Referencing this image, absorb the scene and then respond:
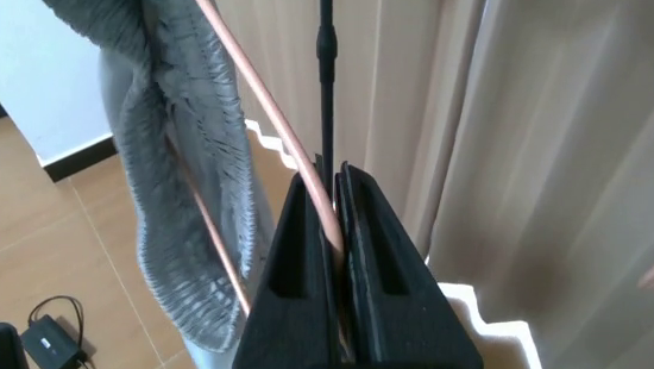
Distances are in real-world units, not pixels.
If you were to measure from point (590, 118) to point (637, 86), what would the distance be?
0.076 meters

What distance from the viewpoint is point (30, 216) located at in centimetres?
147.2

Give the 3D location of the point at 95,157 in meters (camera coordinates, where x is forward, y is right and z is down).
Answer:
(1.677, -1.045, -0.121)

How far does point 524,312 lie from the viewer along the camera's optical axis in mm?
975

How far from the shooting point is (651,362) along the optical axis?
2.628 feet

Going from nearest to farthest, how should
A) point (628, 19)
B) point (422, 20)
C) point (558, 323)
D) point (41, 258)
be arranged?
point (628, 19) < point (422, 20) < point (558, 323) < point (41, 258)

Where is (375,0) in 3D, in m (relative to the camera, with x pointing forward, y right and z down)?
(0.785, 0.096, -0.367)

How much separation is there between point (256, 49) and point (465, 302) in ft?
3.110

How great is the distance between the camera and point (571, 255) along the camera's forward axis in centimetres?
79.3

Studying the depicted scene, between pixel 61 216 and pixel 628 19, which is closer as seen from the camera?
pixel 628 19

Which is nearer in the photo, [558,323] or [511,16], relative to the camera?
[511,16]

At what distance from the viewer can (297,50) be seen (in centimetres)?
101.8

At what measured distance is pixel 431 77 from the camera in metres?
0.779

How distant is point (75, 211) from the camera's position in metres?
1.473

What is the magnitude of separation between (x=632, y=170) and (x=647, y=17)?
9.41 inches

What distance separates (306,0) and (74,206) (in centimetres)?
125.4

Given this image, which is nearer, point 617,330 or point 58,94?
point 617,330

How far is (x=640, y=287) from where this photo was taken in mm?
727

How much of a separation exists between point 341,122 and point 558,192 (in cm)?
55.2

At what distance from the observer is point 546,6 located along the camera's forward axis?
0.571m

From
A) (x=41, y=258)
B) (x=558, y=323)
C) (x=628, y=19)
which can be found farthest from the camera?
(x=41, y=258)

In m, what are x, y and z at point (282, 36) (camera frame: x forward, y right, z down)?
(1.017, -0.118, -0.389)

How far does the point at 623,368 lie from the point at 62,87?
1.953 metres
